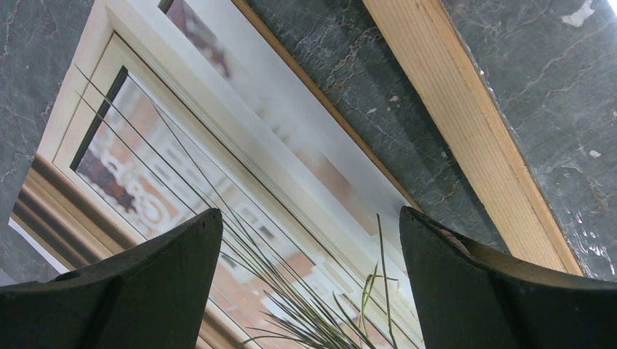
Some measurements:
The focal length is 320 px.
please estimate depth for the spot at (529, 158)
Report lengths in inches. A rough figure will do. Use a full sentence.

The camera is separated from the spot at (529, 158) by 5 in.

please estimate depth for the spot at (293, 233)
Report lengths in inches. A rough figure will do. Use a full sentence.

The camera is separated from the spot at (293, 233) by 7 in.

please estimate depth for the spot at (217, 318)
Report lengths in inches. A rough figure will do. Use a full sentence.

The camera is separated from the spot at (217, 318) by 10 in.

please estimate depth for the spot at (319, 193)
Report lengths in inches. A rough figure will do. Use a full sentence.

The camera is separated from the spot at (319, 193) by 6 in.

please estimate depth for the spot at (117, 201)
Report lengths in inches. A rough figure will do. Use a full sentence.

The camera is separated from the spot at (117, 201) by 9 in.

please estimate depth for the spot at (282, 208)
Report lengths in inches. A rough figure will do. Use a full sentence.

The camera is separated from the spot at (282, 208) by 7 in.

